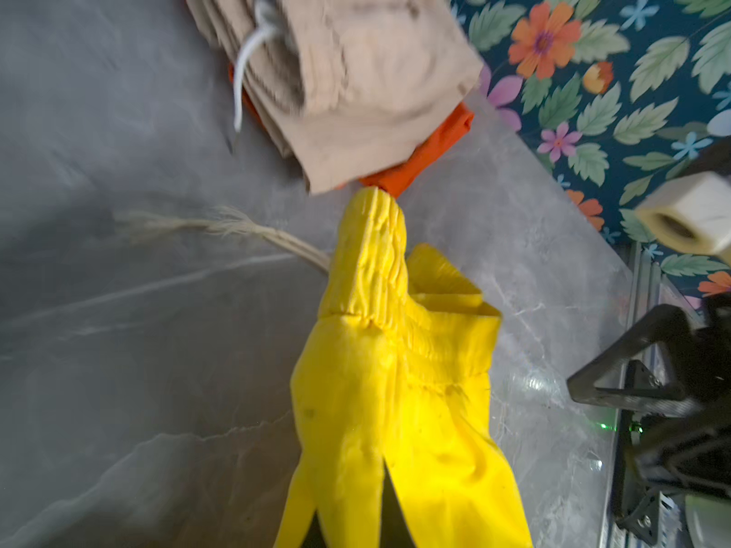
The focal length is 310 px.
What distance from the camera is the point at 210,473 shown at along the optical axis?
19.4cm

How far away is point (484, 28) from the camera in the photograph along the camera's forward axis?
46.3cm

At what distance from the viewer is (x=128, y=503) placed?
6.82 inches

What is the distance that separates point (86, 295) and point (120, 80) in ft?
0.516

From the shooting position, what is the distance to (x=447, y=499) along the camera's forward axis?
17.7cm

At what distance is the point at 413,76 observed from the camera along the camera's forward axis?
27.6cm

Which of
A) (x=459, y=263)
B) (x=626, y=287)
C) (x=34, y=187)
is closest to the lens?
(x=34, y=187)

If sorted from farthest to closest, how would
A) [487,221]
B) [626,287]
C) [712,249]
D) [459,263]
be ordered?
1. [626,287]
2. [487,221]
3. [459,263]
4. [712,249]

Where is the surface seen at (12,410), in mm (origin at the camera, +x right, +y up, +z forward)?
(-193, -70, 162)

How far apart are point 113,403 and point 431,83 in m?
0.340

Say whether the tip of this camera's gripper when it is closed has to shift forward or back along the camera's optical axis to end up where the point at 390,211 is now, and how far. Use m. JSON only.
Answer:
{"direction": "forward", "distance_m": 0.029}

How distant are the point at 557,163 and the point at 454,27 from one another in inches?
12.73

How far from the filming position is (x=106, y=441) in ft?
0.577

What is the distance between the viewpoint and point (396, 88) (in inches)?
10.38

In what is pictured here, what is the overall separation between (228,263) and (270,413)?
0.109 meters

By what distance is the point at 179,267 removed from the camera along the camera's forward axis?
8.53 inches

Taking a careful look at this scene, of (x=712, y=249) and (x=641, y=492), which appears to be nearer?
(x=712, y=249)

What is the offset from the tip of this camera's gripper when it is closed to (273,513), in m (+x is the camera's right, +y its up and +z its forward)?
(-0.059, -0.100, 0.111)

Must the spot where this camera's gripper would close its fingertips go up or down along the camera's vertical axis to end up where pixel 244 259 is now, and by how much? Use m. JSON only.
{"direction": "up", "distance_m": 0.063}

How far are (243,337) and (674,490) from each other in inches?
9.65

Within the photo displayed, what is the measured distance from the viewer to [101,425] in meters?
0.177

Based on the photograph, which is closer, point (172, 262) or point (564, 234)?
point (172, 262)

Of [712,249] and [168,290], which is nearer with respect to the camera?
[712,249]

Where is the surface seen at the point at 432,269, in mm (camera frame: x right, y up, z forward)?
(62, 3, 288)

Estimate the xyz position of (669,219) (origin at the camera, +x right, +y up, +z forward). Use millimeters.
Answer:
(151, 25, 156)

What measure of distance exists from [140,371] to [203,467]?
0.230 feet

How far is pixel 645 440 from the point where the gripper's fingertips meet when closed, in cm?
13.5
